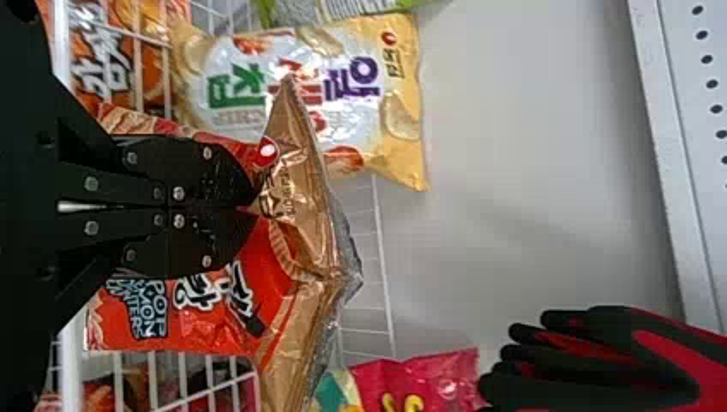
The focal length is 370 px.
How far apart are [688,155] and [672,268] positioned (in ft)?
0.27

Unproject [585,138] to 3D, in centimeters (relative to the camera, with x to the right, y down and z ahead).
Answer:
(17.2, -5.3, 29.5)

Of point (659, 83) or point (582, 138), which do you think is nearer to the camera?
point (659, 83)

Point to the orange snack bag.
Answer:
[201, 318]

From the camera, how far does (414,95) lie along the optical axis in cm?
36.9

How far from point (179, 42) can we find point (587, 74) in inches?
14.02

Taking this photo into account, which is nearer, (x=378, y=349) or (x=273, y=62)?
(x=273, y=62)

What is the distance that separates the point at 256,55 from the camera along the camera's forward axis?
0.34m

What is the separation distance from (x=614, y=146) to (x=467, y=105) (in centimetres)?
13.0

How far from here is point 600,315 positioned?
0.679ft

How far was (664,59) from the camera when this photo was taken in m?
0.25

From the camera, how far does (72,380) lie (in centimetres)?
26.5

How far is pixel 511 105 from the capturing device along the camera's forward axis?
0.33 m

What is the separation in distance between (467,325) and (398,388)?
88 mm

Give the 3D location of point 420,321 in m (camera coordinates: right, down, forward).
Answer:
(0.054, 0.122, 0.386)

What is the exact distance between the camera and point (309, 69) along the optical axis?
0.34 meters

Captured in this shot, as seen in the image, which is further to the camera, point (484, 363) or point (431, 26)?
point (431, 26)

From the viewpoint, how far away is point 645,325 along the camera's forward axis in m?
0.20
